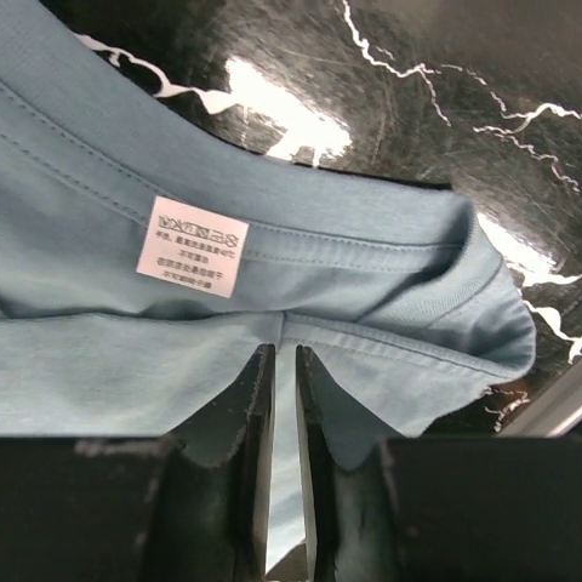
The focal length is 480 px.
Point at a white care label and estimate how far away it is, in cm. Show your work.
Location: (194, 245)
Edges: (146, 234), (240, 260)
Size in the image = √((240 - 146)² + (260 - 234)²) = 98 px
Physical size ≈ 2.8 cm
Distance from the camera = focal length × physical size / size in the image = 480 × 2.8 / 98 = 13.7 cm
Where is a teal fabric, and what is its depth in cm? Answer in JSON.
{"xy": [35, 158], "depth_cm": 11.2}
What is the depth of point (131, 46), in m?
0.105
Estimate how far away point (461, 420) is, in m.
0.234
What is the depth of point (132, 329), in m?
0.146
